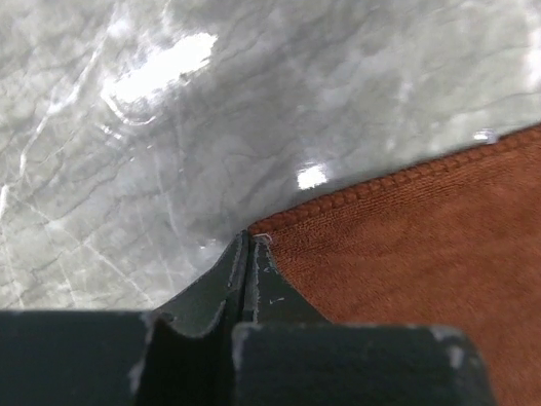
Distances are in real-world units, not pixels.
- Quick check: how far is the spot at (11, 179) from the spot at (219, 47)? Reply in plain English.
- The spot at (219, 47) lies at a distance from the spot at (11, 179) of about 3.5 inches.
- Where along the depth axis is the spot at (340, 267), counting from the camera? Reply in plain English.
- The photo places the spot at (340, 267) at a depth of 6.4 inches.
- Is the spot at (219, 47) nearer than 2 inches to the camera or not? Return a boolean.
- False
- Let me know the depth of the spot at (436, 148). Reply in plain English.
- The spot at (436, 148) lies at roughly 5.8 inches from the camera.
